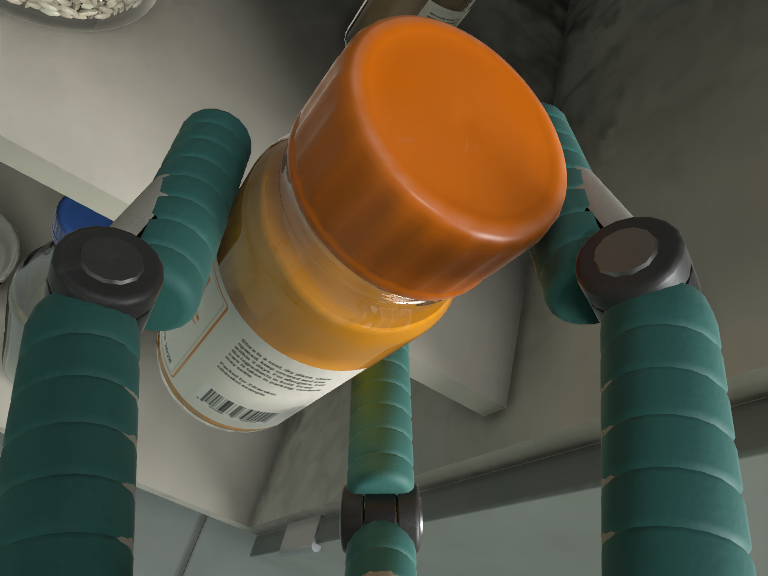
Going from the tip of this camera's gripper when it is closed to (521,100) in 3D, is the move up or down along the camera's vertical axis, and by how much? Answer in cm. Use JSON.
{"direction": "up", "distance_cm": 1.8}

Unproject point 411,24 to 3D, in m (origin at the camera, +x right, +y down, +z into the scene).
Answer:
(0.004, -0.037, 0.089)

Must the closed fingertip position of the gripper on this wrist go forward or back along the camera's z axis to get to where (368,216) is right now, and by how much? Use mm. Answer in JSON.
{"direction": "back", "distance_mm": 49}

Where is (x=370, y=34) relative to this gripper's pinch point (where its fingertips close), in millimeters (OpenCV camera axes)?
(0, -23, -46)

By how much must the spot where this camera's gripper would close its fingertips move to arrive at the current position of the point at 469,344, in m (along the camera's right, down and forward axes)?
(0.041, 0.036, 0.158)

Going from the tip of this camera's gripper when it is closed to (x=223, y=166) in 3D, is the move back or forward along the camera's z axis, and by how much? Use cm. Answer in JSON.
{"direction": "back", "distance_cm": 2.0}

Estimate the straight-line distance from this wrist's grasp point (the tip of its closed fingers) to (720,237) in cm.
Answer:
15.0

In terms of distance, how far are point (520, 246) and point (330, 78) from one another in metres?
0.034

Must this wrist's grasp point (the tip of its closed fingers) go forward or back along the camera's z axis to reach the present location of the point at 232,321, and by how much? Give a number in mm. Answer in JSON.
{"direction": "back", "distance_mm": 18}

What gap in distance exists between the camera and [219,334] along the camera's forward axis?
0.117 metres

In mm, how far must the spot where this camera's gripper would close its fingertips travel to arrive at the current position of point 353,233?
46

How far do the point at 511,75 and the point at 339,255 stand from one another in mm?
39

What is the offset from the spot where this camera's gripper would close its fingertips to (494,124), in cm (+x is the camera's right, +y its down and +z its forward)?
(1.7, -1.3, -4.0)

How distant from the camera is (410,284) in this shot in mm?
88

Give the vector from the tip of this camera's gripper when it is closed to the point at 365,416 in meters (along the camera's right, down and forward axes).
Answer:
(-0.002, 0.038, 0.005)

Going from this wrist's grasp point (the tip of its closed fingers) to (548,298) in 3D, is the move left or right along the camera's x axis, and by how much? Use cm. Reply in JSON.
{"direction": "right", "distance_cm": 2.5}

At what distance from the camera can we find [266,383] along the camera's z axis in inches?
4.78

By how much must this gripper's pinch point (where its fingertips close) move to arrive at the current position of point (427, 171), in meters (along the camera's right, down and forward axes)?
(0.007, -0.004, -0.051)

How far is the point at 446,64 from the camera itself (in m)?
0.090

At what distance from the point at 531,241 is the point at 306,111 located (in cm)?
3.7
